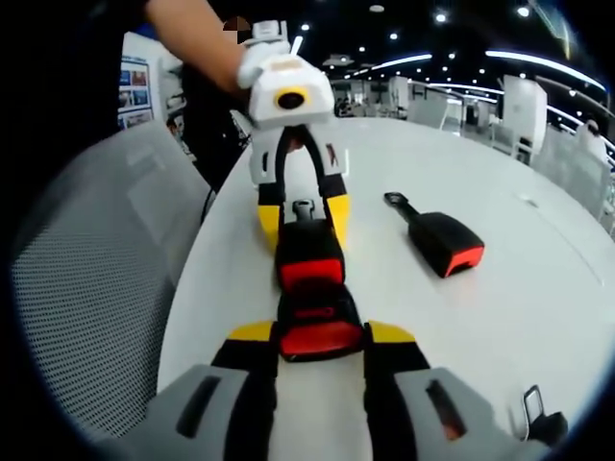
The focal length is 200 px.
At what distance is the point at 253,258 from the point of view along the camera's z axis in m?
0.19

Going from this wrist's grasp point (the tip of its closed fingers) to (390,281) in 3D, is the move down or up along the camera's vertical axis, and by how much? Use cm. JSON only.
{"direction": "up", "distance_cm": 2.5}

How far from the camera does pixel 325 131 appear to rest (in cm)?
17.5

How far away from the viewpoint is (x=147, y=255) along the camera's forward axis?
6.60 inches

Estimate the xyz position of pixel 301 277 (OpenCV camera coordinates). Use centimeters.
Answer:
(-0.9, 2.8, 13.8)

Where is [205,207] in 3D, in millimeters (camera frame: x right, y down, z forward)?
(-174, -45, 291)

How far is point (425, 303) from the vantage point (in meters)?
0.13

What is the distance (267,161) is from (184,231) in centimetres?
16.7

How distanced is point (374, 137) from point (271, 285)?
676 mm

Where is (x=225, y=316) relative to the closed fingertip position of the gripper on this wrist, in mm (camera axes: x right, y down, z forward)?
(-73, 1, 14)

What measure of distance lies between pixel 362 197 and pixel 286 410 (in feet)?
0.85

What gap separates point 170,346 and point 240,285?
0.08 m

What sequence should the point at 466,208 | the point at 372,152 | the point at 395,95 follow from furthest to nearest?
the point at 395,95 > the point at 372,152 > the point at 466,208

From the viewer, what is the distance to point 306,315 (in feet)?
0.35

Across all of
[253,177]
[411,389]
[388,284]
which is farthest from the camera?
[253,177]

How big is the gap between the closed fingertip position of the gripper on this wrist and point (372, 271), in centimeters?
6.8

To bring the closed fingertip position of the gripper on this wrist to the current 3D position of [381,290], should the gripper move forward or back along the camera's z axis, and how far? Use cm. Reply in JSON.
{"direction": "forward", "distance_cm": 2.3}

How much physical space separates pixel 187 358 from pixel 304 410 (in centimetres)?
9.0

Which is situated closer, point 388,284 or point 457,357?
point 457,357

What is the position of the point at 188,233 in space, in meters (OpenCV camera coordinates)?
(-0.181, -0.003, 0.255)

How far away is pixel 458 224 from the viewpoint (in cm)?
15.6

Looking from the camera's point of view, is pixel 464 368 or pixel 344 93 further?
pixel 344 93

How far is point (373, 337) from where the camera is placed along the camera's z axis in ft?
0.29

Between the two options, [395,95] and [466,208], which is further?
[395,95]

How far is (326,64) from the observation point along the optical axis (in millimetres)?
4537

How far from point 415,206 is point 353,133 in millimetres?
604

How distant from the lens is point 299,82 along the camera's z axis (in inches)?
4.87
